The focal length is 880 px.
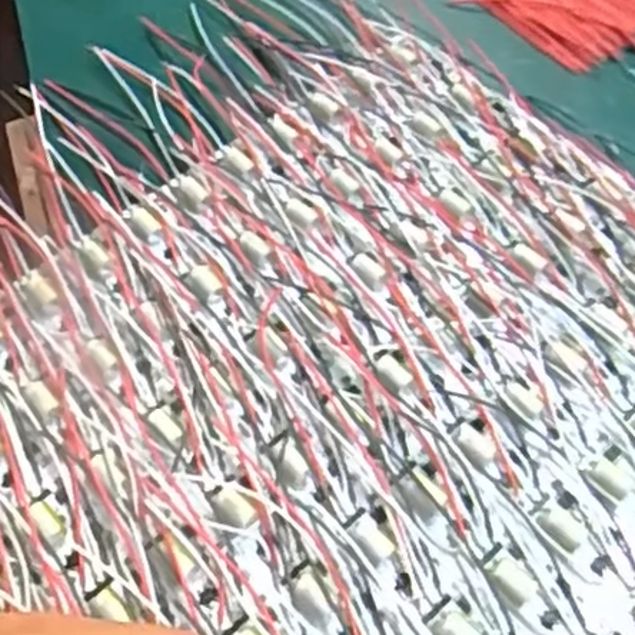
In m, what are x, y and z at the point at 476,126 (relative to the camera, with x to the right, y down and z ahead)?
(0.063, -0.076, 0.348)

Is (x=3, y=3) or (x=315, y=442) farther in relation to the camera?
(x=3, y=3)

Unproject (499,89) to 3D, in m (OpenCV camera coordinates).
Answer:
(0.074, -0.093, 0.358)

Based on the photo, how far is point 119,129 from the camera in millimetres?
349

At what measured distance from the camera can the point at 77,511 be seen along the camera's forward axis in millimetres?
269

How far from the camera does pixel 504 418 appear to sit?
28.4cm

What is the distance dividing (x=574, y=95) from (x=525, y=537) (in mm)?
194

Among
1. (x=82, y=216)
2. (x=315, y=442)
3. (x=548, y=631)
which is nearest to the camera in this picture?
(x=548, y=631)

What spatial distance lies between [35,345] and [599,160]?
219mm

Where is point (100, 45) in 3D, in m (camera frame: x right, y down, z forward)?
(-0.096, -0.120, 0.382)

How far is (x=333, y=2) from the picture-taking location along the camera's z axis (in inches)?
15.29

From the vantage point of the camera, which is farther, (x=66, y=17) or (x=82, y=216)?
(x=66, y=17)

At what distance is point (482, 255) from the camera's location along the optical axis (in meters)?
0.315

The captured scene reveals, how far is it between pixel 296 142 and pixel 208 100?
0.044m

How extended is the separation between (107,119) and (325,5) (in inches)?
4.40

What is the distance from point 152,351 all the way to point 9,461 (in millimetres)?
57

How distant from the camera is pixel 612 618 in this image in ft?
0.829

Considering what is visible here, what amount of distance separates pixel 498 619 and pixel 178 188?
18.9cm

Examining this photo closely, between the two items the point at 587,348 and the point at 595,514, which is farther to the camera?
the point at 587,348

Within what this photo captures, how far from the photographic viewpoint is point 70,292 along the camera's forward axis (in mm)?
310

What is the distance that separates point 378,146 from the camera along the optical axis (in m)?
0.342

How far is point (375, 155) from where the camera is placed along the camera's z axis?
1.118ft

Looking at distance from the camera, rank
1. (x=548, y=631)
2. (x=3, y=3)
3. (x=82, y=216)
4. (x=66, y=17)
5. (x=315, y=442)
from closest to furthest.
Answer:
(x=548, y=631), (x=315, y=442), (x=82, y=216), (x=66, y=17), (x=3, y=3)
